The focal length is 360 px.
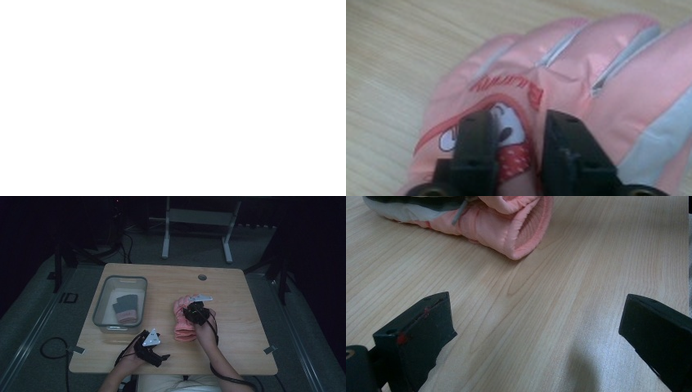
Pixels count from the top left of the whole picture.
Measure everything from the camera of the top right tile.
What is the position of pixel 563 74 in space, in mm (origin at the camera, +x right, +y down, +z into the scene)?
(16, -8, 132)

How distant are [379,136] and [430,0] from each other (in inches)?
4.52

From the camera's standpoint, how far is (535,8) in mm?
262

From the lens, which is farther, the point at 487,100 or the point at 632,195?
the point at 487,100

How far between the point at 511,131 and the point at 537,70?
0.03 m

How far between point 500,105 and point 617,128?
38mm

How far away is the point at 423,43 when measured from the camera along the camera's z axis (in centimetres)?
23.8

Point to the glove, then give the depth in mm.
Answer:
(626,59), 131 mm

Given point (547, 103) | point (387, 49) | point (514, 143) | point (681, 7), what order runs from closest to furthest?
point (514, 143)
point (547, 103)
point (387, 49)
point (681, 7)

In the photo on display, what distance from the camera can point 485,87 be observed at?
135 millimetres

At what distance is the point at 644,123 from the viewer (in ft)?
0.36

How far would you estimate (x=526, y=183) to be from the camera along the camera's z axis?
0.316ft

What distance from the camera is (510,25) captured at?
25.1 centimetres

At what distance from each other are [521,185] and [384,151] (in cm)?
12.2

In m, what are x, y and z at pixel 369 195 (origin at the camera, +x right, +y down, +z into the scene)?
(-0.078, 0.051, 0.176)

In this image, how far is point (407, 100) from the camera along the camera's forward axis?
8.29 inches

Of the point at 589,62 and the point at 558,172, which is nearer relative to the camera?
the point at 558,172

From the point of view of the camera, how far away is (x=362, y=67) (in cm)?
22.3
